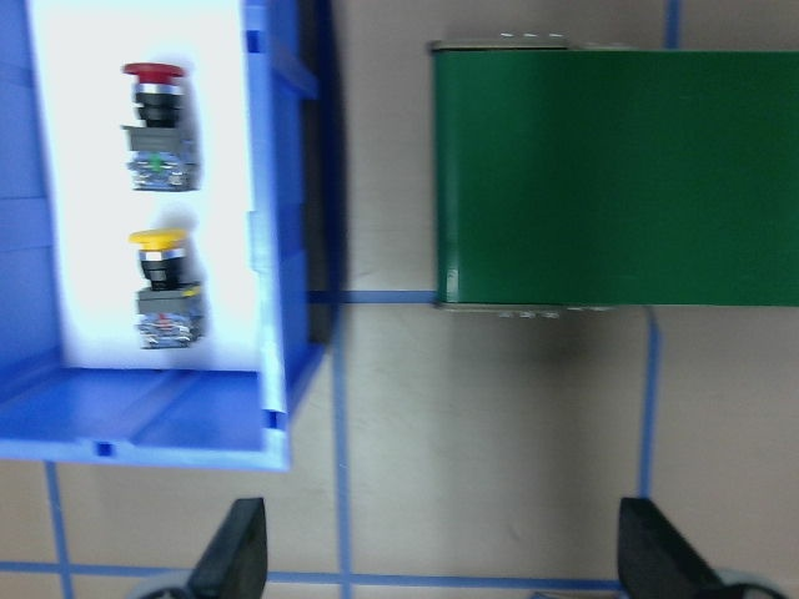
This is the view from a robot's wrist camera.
Operator: how much do i slide the jaws over and up or down so they're lined up on the yellow button near (164, 281)
Robot: Left by 17.3 cm; up by 4.5 cm
Operator: The red button near (156, 125): lateral and vertical shift needed to align the TCP?
Robot: Left by 16.9 cm; up by 14.4 cm
Operator: What is the projected distance from the fingertips to the red button near (156, 125) along the approach direction?
Robot: 22.0 cm
Operator: Moving forward 44 cm along where it's aimed, does the hand stay short of the yellow button near (164, 281)?
Robot: No
